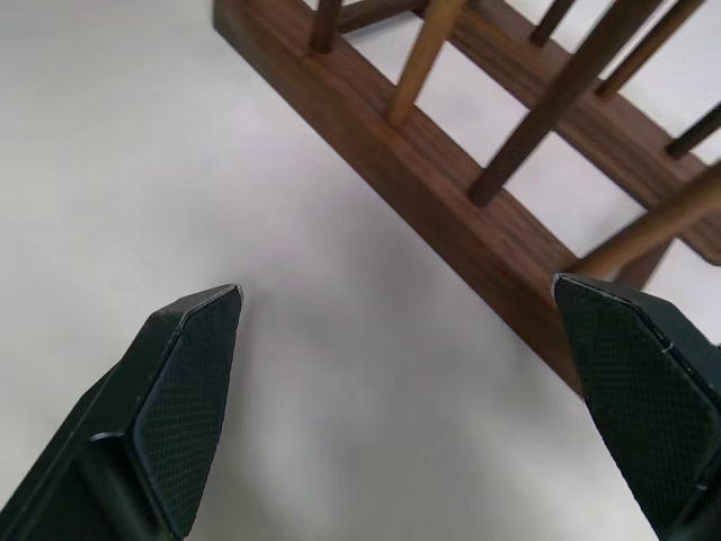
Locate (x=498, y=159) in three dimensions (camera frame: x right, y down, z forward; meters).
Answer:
(0.042, -0.032, 0.129)

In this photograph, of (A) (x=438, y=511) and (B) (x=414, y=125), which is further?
(B) (x=414, y=125)

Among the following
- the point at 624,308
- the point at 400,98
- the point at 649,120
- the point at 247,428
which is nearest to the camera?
the point at 624,308

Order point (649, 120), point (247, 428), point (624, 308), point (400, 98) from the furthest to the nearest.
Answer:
point (649, 120) > point (400, 98) > point (247, 428) > point (624, 308)

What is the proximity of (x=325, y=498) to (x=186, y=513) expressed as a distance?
40 millimetres

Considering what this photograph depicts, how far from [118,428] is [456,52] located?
0.689ft

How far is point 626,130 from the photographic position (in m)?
0.19

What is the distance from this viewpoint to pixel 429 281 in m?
0.14

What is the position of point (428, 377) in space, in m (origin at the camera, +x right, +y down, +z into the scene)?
(0.020, 0.029, 0.121)

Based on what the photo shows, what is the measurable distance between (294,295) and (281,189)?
38 millimetres

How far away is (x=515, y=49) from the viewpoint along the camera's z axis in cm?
19.8

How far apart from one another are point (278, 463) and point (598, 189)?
0.17 meters

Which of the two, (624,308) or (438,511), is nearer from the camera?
(624,308)

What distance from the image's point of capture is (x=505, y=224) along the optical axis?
0.451ft

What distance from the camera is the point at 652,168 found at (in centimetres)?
18.6

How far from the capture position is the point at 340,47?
0.16 meters

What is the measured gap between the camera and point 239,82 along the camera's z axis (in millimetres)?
159

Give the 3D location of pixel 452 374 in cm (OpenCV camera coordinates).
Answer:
(2.7, 2.9, 12.3)

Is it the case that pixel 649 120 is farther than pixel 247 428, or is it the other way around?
pixel 649 120

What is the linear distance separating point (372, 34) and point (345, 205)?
9.9cm

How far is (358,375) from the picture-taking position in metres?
0.12

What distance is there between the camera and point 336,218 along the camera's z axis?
0.460 feet

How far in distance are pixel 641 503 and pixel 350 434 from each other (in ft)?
0.20
